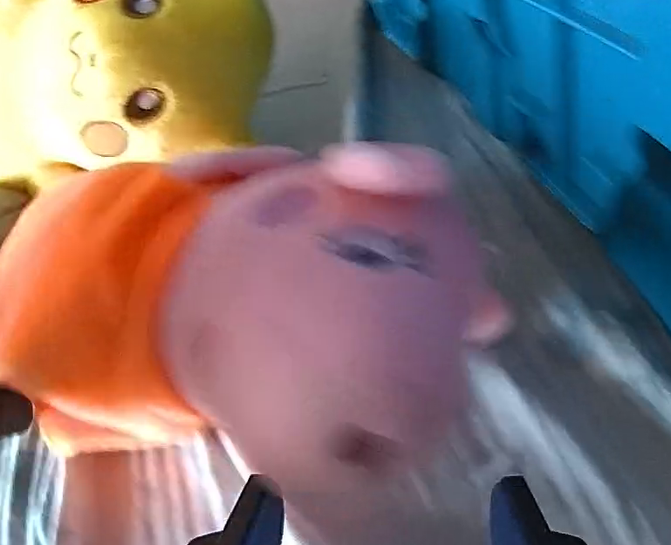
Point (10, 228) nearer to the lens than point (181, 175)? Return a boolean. False
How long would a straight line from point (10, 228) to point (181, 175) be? 6.4 inches
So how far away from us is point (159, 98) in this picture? 9.4 inches
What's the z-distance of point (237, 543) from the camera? 3.4 inches
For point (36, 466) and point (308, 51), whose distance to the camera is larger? Point (308, 51)
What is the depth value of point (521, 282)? 8.2 inches
